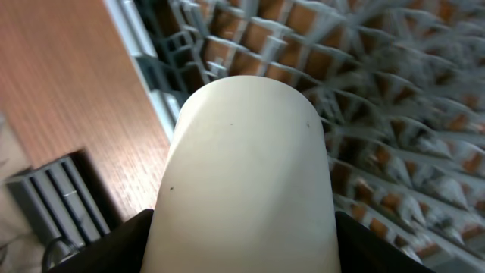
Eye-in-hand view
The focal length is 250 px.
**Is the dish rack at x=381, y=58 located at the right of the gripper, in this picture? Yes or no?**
yes

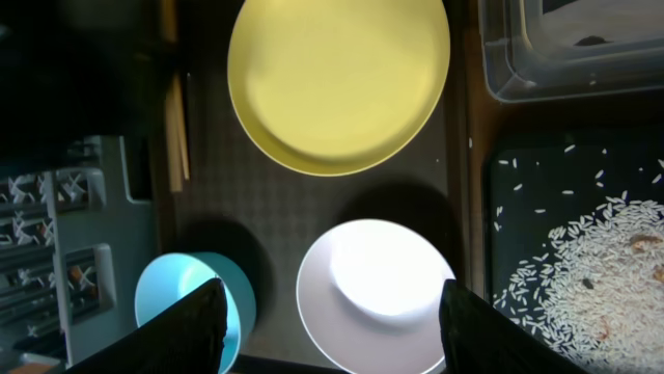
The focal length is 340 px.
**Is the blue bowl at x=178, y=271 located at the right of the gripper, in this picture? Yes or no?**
no

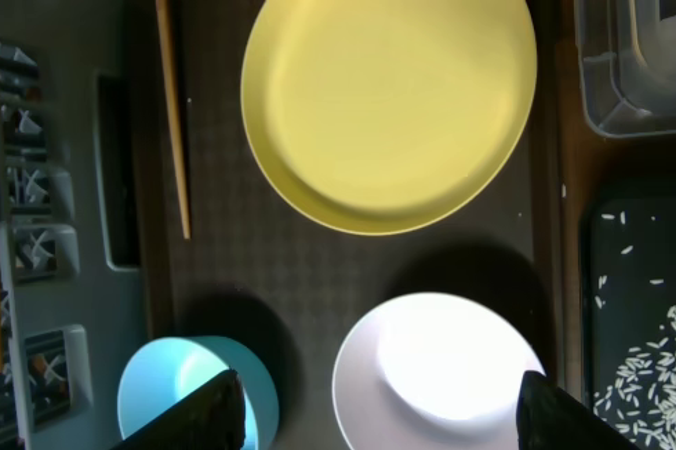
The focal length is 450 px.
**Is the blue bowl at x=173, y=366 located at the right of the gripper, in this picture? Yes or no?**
no

